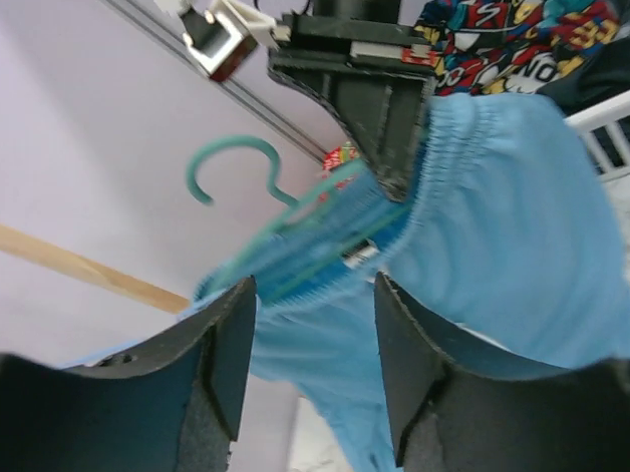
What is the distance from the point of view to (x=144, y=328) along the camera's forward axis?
1.920ft

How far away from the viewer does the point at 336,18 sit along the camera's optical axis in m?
0.22

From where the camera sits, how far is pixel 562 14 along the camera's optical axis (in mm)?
488

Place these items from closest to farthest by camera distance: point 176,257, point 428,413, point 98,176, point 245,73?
point 428,413 < point 98,176 < point 176,257 < point 245,73

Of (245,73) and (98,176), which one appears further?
(245,73)

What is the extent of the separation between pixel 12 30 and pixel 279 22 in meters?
0.56

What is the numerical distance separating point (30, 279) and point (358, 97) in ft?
1.61

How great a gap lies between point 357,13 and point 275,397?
2.104 ft

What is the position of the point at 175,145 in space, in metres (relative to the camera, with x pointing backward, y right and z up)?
(-0.696, -0.247, 0.159)

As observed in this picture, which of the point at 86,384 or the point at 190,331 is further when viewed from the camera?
the point at 190,331

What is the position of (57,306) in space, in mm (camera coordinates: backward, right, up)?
(-519, -340, -93)

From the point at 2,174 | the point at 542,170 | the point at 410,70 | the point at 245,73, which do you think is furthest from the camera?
the point at 245,73

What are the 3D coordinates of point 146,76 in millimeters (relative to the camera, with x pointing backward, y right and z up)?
(-690, -296, 281)

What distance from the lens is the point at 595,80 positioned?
0.42 m

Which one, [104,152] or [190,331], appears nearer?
[190,331]

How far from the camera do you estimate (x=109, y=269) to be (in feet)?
1.32

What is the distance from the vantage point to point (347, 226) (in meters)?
0.32

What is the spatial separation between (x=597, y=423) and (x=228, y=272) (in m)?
0.32

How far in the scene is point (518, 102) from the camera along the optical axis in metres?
0.26

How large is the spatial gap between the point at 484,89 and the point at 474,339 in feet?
1.78

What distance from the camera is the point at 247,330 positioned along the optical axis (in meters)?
0.13

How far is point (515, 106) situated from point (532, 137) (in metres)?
0.02

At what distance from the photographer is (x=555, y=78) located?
482mm
